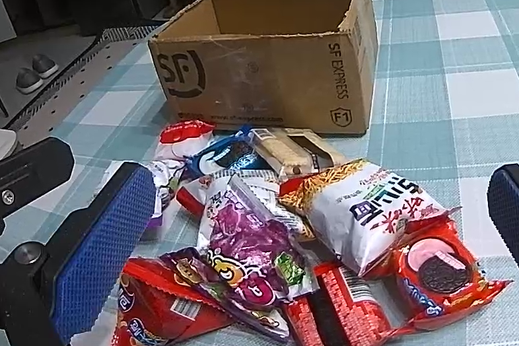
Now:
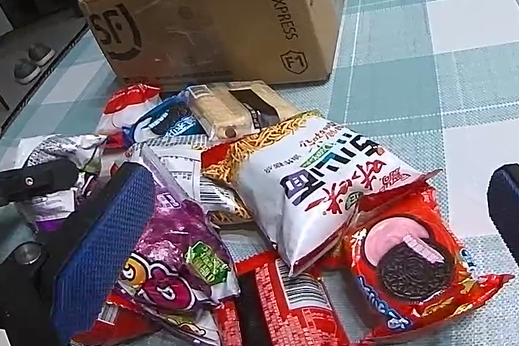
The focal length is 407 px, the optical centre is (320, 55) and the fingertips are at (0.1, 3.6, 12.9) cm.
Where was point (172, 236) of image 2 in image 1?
[263, 246]
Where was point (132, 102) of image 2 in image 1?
[190, 135]
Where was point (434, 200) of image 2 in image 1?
[455, 228]
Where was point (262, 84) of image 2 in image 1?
[311, 133]
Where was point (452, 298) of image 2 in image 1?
[471, 293]
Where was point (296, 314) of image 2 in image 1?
[359, 305]
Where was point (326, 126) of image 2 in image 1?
[378, 170]
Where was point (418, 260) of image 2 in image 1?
[447, 267]
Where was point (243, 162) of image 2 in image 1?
[317, 193]
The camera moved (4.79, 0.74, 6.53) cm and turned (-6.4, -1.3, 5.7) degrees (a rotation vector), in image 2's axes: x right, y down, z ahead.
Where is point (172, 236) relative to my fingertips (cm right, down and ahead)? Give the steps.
Same point in image 1: (263, 246)
Lens distortion: too large to triangulate
Depth by eye ≈ 16.0 cm
Right of the camera ≈ -6.6 cm
Down from the camera ≈ 8.1 cm
From the fingertips = (right, down, depth) − fingertips = (-6.6, 8.1, 16.0) − (0.1, 3.6, 12.9) = (-6.7, 4.5, 3.1) cm
Between the fingers? no
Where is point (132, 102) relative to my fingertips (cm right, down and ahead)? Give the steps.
Same point in image 1: (190, 135)
Lens distortion: too large to triangulate
Depth by eye ≈ 31.4 cm
Right of the camera ≈ -15.8 cm
Down from the camera ≈ 4.0 cm
From the fingertips = (right, down, depth) − fingertips = (-15.8, 4.0, 31.4) − (0.1, 3.6, 12.9) = (-15.9, 0.4, 18.5) cm
Between the fingers? no
